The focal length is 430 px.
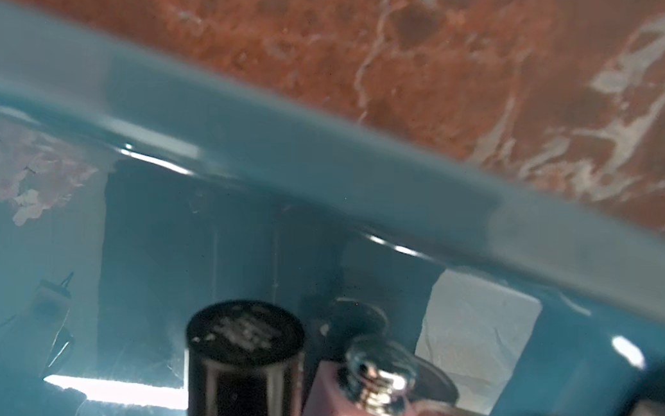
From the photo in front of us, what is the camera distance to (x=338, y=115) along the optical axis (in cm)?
9.9

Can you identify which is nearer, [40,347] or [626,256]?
[40,347]

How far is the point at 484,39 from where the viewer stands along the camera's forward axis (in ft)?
0.334

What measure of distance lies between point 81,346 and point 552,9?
0.125 m

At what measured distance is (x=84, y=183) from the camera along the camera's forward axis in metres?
0.086

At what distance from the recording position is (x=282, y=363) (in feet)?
0.218

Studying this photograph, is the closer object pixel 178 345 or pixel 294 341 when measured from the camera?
pixel 294 341

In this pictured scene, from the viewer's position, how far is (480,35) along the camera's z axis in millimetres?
101

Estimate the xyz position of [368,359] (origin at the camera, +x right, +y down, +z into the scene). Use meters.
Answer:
(0.007, 0.031, 0.097)

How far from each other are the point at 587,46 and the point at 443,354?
0.069 meters

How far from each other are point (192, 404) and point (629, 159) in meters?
0.107

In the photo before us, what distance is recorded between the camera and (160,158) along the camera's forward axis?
0.289ft

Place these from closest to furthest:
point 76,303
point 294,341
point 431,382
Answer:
point 294,341 → point 76,303 → point 431,382

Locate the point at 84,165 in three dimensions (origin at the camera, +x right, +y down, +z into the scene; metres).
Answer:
(-0.053, -0.009, 0.085)

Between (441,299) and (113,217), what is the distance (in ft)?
0.257

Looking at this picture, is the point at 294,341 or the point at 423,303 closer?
the point at 294,341

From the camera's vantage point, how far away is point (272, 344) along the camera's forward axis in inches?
2.72

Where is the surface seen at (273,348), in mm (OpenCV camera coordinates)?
(-10, 21, 68)

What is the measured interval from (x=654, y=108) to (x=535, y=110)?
2.5cm

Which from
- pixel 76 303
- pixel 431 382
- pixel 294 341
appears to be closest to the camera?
pixel 294 341

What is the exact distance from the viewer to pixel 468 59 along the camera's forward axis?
10.2cm

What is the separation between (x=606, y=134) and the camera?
0.368 feet

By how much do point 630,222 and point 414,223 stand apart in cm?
5.1
